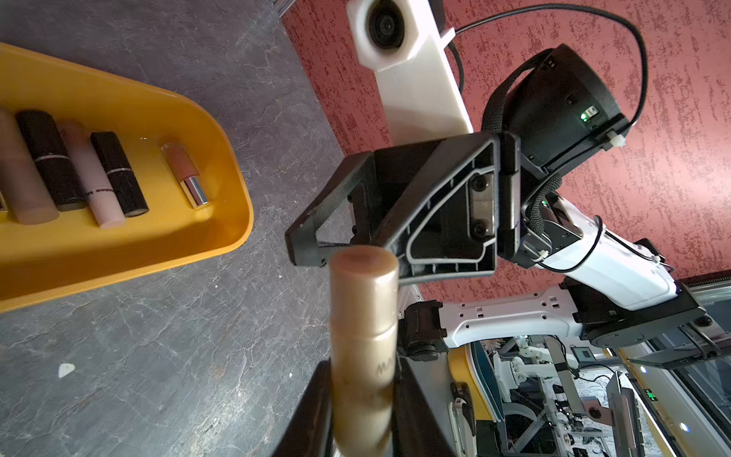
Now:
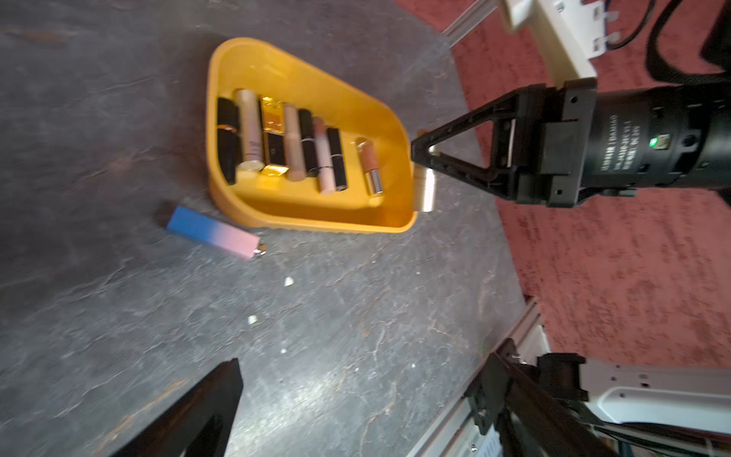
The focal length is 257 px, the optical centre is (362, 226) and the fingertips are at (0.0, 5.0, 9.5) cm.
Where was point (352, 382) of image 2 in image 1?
[211, 439]
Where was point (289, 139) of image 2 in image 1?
[5, 162]
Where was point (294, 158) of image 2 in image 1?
[23, 189]
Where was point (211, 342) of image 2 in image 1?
out of view
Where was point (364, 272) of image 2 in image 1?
[204, 304]
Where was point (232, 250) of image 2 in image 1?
out of view
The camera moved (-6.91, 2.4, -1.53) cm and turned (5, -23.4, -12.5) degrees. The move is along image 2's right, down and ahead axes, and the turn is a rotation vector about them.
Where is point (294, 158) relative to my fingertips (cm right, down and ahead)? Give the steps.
Same point in image 1: (23, 189)
Lens distortion: small
Without the rotation = (23, 189) rotated by (-5, 23.4, 12.5) degrees = (227, 179)
Disparity in x = 227 − 294 = -67 px
Pixels from centre = 227 − 362 = -135 px
Depth = (focal length × move right − pixels from centre × move ahead) ÷ disparity = (257 × (-6.91) − (-135) × (-1.53)) ÷ (-67) = (-1775.87 − 206.55) ÷ (-67) = -1982.42 ÷ (-67) = 29.6 cm
Right of the camera ≈ -7.8 cm
Down from the camera ≈ -7.4 cm
From the fingertips = (right, down, depth) − fingertips = (-7.8, -7.4, 29.6) − (0.0, 5.0, 9.5) = (-7.8, -12.4, 20.1) cm
Would closing now pinch that exact spot? no
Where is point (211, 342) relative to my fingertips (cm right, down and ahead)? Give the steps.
Same point in image 1: out of view, so can't triangulate
Depth by eye ≈ 22.1 cm
Right of the camera ≈ -13.1 cm
Down from the camera ≈ 9.3 cm
From the fingertips = (right, down, depth) − fingertips = (-13.1, 9.3, 22.1) − (0.0, 5.0, 9.5) = (-13.1, 4.3, 12.6) cm
Would closing now pinch that exact spot? no
